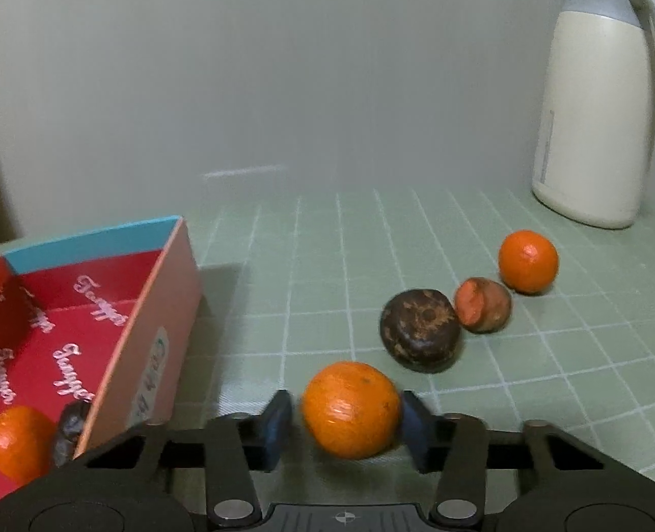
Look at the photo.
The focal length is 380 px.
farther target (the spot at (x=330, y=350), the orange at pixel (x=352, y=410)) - the spot at (x=330, y=350)
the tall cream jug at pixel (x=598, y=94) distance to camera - 24 cm
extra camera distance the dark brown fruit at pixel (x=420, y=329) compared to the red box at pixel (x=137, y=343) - 4 cm
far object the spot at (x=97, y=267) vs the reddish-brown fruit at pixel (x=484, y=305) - the spot at (x=97, y=267)
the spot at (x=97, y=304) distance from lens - 24 cm
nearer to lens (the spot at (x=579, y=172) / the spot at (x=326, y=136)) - the spot at (x=579, y=172)
